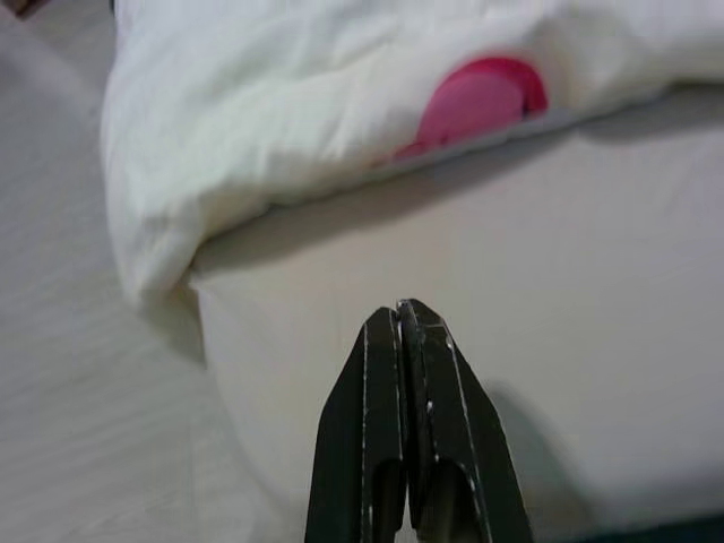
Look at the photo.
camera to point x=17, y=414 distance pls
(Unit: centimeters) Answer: ~82.5 centimeters
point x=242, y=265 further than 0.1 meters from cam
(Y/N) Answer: Y
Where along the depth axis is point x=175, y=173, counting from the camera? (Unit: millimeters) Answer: ~213 millimeters
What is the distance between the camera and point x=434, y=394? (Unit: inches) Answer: ~2.9 inches
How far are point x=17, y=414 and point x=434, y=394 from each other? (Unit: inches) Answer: ~40.4 inches
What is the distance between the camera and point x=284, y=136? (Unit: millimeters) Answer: ~194 millimeters
